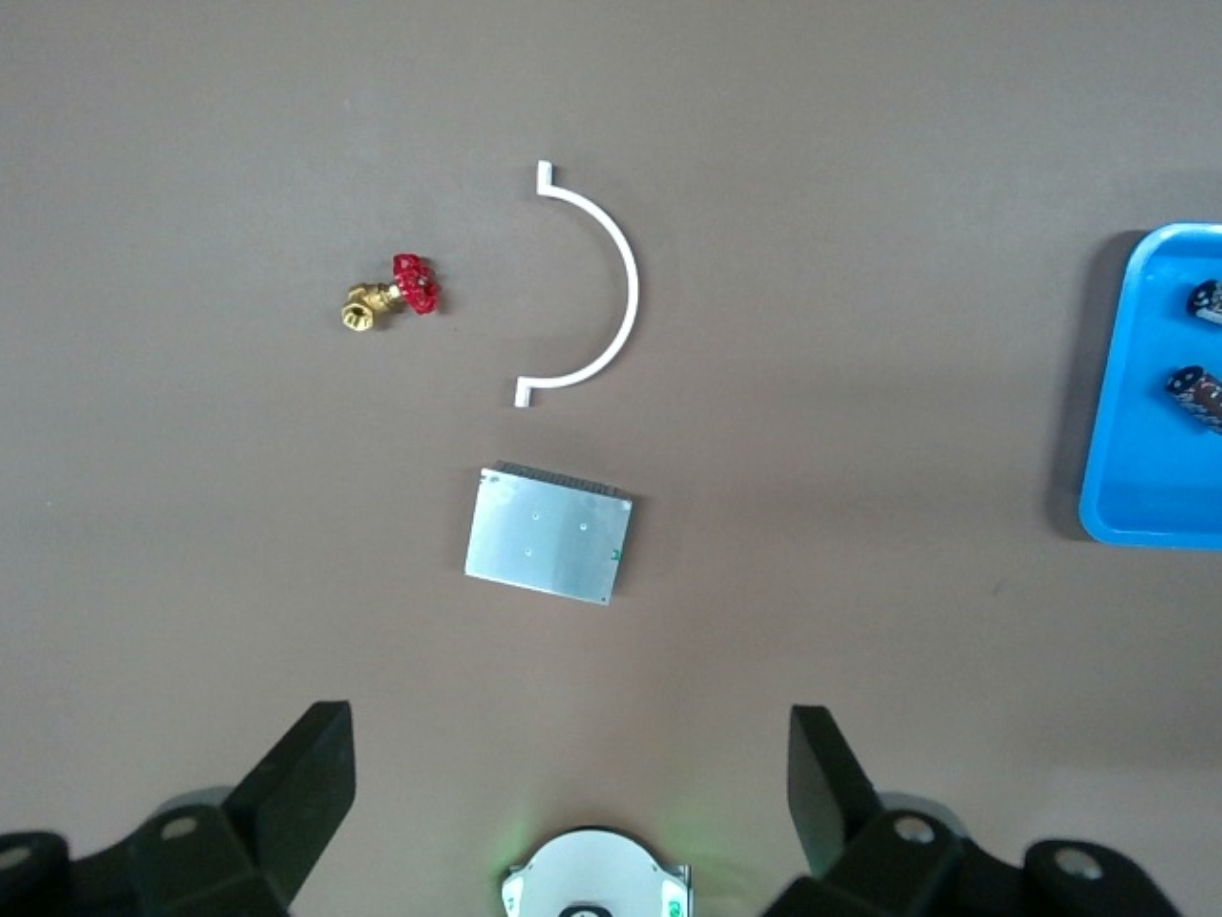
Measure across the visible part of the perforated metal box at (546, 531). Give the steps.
Physical span: about 13.1 cm
Endpoints: (474, 516), (623, 548)
Span in pixels = sqrt((623 - 474)^2 + (548 - 516)^2) = 152 px
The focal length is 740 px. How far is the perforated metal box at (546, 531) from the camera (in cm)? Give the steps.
Depth = focal length * physical span / span in pixels = 740 * 13.1 / 152 = 63.8 cm
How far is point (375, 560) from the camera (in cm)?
68.9
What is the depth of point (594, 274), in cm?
62.1
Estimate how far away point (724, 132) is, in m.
0.590
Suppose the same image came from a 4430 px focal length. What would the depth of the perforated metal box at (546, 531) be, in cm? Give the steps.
Depth = focal length * physical span / span in pixels = 4430 * 13.1 / 152 = 381.8 cm
